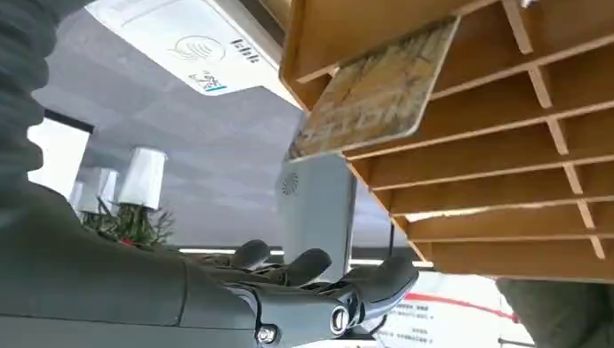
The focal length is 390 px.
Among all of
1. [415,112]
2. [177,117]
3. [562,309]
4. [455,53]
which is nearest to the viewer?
[415,112]

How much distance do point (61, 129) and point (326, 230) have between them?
2.100 metres

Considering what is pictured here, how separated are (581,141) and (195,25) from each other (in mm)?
195

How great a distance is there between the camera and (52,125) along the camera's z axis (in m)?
2.483

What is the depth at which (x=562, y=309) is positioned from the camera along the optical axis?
598mm

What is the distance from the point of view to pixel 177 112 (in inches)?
87.30

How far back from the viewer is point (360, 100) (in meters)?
0.131

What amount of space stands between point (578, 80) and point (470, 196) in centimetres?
8.0

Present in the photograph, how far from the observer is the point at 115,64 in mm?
1802

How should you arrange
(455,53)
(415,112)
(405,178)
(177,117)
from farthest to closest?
(177,117) → (405,178) → (455,53) → (415,112)

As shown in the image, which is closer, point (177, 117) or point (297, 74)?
point (297, 74)

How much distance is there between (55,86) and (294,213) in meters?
1.675

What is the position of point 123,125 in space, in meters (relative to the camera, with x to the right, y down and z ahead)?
(-1.215, -0.319, 2.524)

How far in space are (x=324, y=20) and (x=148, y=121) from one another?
2.455 meters

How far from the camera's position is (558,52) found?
0.125 metres

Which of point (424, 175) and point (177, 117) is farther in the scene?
point (177, 117)

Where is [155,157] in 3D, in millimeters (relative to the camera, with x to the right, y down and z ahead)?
(-1155, -122, 2913)

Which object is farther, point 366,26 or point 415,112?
point 366,26

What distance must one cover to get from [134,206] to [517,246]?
290.8 centimetres

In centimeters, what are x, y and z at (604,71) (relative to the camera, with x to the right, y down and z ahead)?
(10.4, -3.6, 13.5)

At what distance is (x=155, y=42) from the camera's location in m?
0.232

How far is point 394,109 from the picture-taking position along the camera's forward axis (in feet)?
0.369

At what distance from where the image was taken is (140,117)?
2361 mm
